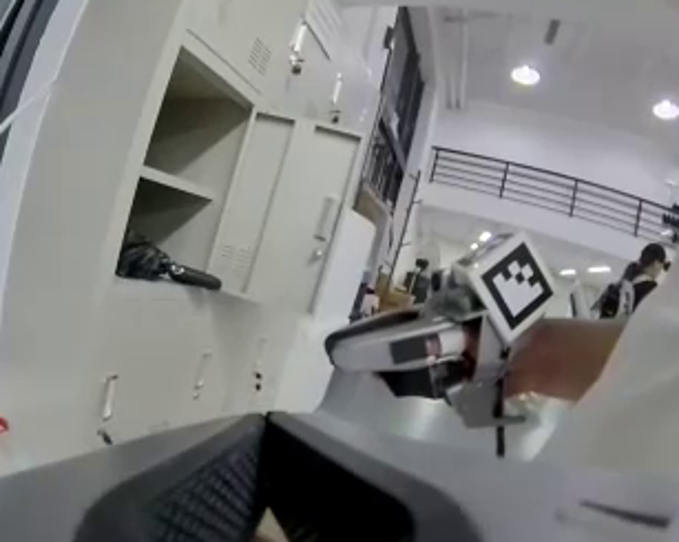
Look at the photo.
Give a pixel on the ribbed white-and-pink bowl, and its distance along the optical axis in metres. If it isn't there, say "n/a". n/a
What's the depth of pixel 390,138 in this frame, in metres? Approximately 4.34 m.
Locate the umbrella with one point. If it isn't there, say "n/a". 164,271
